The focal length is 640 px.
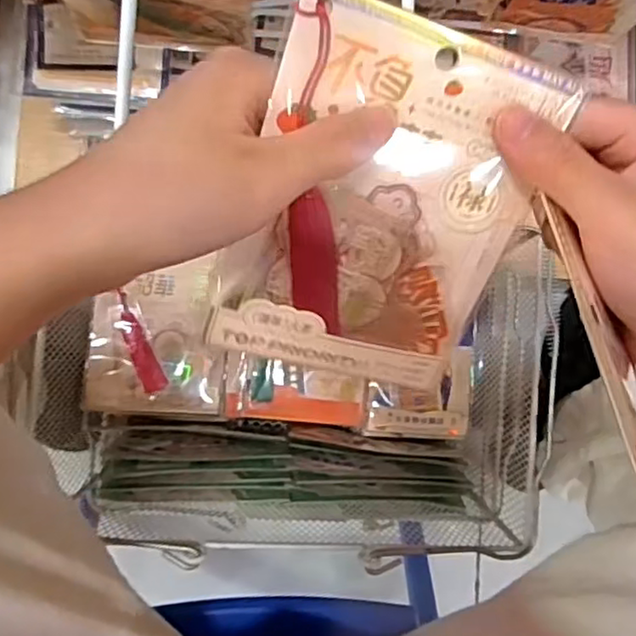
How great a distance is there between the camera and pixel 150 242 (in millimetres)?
187

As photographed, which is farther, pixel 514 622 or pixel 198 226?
pixel 514 622

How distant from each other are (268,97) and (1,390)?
0.332m

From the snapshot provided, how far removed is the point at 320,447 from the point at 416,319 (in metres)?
0.288

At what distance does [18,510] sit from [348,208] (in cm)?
26.5

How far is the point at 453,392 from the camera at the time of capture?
0.551 meters

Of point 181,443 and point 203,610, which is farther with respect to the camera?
point 181,443

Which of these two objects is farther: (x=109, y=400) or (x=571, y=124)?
(x=109, y=400)

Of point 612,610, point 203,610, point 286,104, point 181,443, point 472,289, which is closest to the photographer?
point 286,104

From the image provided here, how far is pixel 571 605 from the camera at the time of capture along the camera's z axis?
366mm

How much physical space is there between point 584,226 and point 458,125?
54mm

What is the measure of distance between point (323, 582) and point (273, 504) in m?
0.243

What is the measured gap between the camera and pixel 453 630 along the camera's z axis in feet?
1.349

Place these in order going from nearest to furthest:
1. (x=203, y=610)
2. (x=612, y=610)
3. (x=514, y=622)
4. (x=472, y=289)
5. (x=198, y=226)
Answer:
(x=198, y=226) < (x=472, y=289) < (x=612, y=610) < (x=514, y=622) < (x=203, y=610)

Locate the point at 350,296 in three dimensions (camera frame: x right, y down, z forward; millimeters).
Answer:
(13, -9, 244)

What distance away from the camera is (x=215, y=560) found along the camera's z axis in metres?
0.707

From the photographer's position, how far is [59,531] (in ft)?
1.295

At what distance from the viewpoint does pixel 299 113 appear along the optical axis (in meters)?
0.209

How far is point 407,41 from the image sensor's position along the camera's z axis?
196mm

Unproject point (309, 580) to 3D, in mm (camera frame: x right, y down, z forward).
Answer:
(-5, 279, 708)

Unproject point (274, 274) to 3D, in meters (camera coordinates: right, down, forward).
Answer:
(-0.015, -0.017, 0.239)

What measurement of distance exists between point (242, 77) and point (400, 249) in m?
0.082

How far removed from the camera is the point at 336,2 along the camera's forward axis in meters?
0.189
